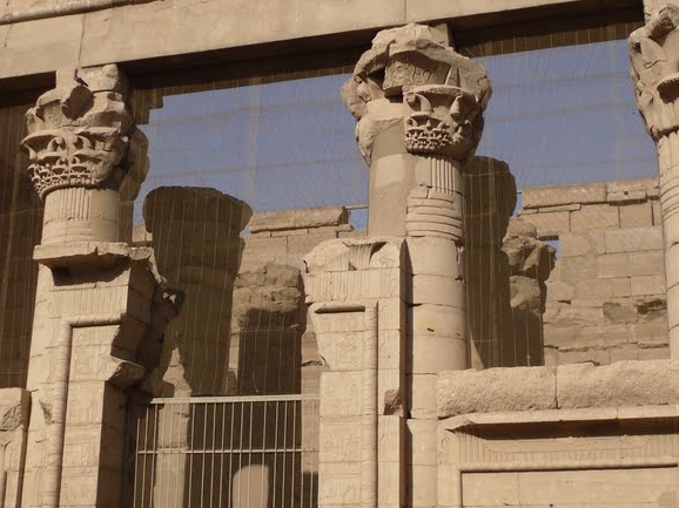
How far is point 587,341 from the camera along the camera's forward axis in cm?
1611

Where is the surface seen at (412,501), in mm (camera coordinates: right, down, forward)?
(593, 2009, 9378)

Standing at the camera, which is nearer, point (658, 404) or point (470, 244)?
point (658, 404)

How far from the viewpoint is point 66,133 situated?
11.2m

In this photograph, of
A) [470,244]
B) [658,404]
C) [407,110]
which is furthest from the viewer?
[470,244]

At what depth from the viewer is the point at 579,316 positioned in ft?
53.3

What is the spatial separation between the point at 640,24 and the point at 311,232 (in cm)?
847

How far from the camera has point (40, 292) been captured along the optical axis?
10969 mm

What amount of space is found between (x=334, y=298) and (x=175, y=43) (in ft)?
10.5

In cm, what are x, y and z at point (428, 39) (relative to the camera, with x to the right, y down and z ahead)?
(79, -191, 1040)

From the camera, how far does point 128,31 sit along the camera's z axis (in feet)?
37.9

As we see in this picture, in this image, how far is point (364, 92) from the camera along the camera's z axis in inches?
424

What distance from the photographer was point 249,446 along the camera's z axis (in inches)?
413

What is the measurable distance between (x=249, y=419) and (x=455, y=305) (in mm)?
2304

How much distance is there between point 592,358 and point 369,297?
7.02 m

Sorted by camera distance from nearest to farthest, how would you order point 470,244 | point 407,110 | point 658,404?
point 658,404 → point 407,110 → point 470,244

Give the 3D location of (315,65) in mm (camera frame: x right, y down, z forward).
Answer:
(-238, -1852, 11372)

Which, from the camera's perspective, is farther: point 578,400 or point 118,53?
point 118,53

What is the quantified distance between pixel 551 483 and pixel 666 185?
106 inches

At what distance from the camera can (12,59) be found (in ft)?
38.8

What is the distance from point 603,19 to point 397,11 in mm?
1858

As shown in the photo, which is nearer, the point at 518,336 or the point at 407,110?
the point at 407,110

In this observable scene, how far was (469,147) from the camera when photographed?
10.6 m
